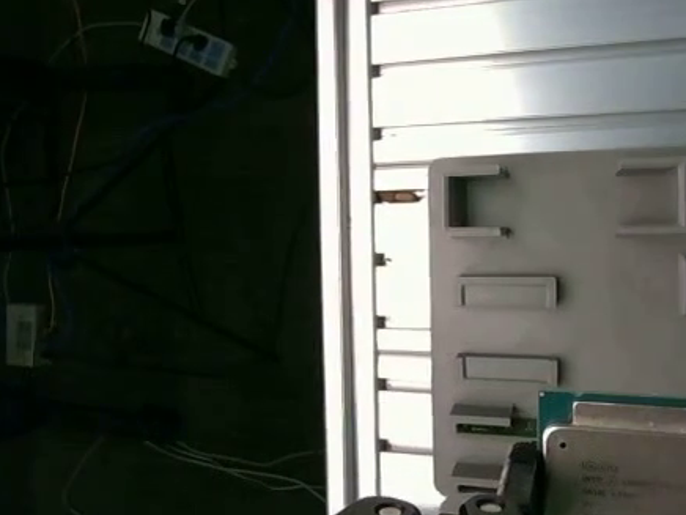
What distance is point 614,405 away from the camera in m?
0.14

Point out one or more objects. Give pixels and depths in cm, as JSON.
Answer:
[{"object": "flat grey plastic fixture plate", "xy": [593, 274], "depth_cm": 34.0}]

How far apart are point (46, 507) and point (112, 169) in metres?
0.77

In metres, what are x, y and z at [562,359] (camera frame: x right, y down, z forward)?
(0.125, 0.058, 0.348)

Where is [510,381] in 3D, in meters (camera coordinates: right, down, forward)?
(0.097, 0.072, 0.357)

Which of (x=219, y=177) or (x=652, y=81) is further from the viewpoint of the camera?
(x=219, y=177)

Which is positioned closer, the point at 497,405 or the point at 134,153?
the point at 497,405

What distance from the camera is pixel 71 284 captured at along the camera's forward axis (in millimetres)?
1406

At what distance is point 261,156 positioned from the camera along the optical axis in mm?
1236

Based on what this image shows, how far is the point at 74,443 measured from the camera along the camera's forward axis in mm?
1413

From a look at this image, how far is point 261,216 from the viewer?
1.24 metres

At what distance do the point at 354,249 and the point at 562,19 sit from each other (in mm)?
183

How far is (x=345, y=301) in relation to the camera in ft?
1.31

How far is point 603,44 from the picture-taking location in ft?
1.11

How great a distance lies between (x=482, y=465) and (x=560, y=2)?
0.27 m

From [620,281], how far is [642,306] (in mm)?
18

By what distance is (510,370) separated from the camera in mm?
356

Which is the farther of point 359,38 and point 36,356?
point 36,356
